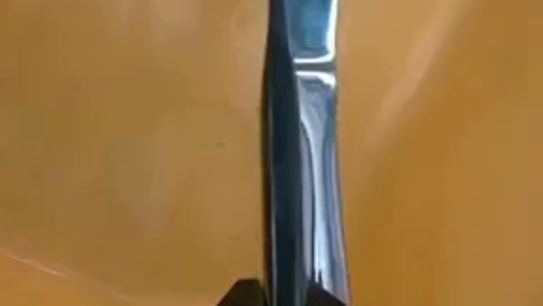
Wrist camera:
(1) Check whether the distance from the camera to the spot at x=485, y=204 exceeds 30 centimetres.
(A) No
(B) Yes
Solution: A
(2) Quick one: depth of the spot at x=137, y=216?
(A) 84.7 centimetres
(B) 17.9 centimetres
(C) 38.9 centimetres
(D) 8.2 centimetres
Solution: B
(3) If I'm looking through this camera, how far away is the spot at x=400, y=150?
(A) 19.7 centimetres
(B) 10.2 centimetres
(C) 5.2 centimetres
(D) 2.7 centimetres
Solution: A
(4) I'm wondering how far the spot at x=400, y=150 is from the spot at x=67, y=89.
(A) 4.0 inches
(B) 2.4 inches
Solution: A
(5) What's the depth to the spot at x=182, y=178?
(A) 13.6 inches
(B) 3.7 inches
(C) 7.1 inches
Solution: C
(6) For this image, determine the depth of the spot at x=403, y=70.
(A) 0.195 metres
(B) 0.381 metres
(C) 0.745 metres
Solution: A
